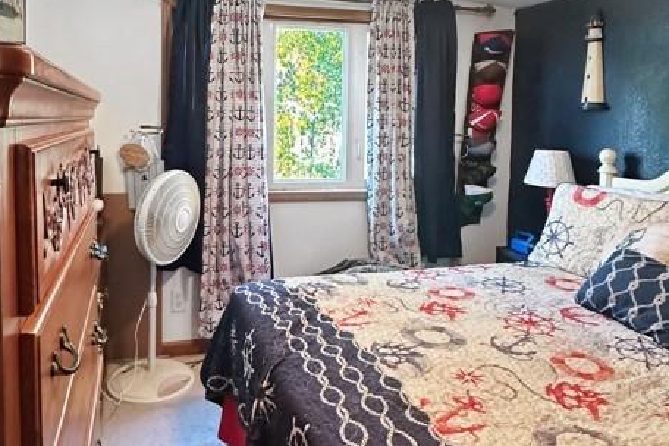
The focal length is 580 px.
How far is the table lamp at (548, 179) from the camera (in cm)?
335.5
